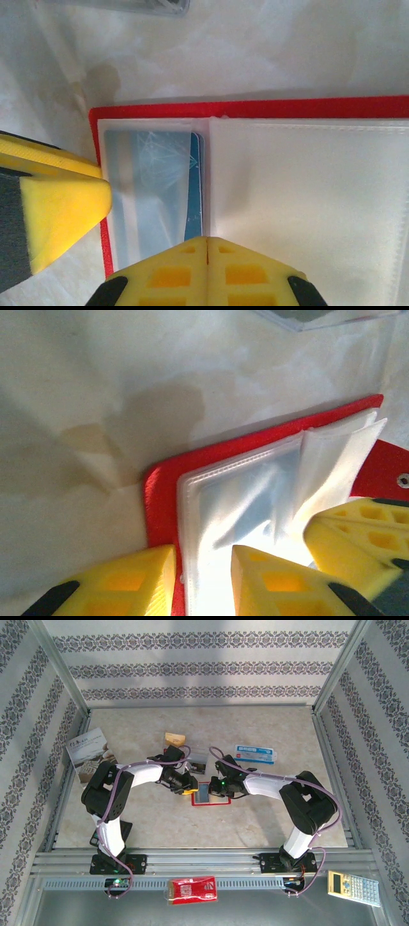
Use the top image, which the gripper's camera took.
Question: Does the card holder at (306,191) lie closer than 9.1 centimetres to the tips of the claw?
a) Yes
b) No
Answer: a

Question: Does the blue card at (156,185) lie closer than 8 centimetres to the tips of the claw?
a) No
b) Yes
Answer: b

